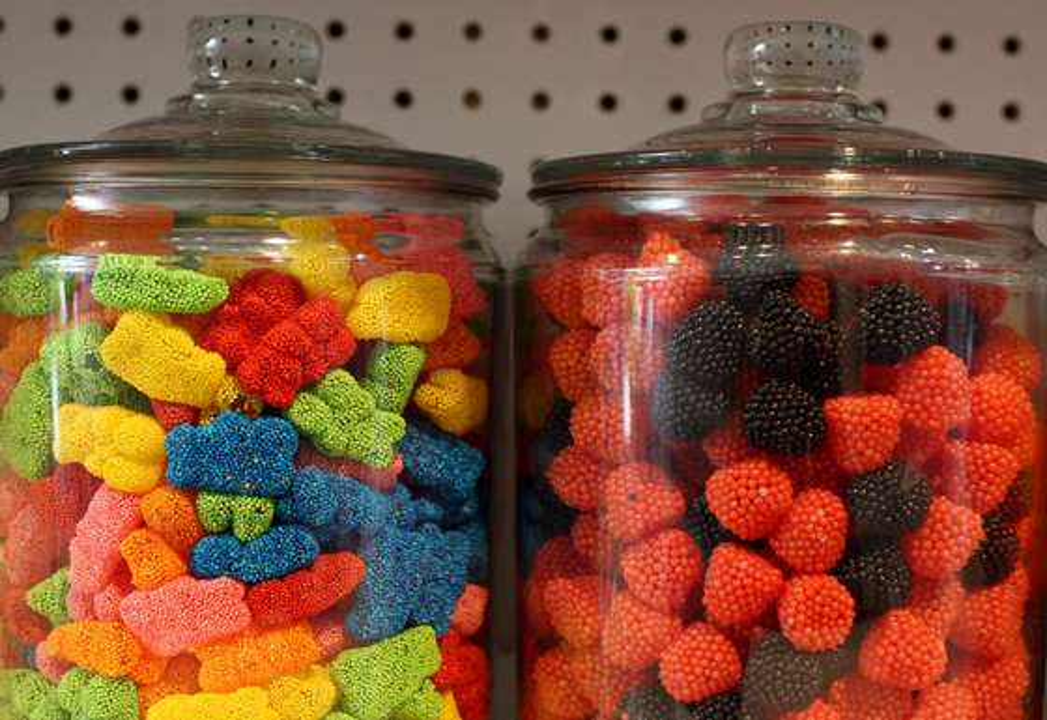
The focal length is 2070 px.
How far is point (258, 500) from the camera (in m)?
0.581
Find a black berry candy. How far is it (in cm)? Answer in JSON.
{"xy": [707, 345], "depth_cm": 58.4}
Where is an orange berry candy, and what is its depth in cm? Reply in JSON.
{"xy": [902, 653], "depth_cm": 58.0}
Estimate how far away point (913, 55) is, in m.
0.740
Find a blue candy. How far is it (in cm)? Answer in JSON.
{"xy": [234, 455], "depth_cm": 57.8}
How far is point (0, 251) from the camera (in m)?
0.645
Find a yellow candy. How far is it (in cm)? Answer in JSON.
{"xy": [163, 361], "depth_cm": 58.0}
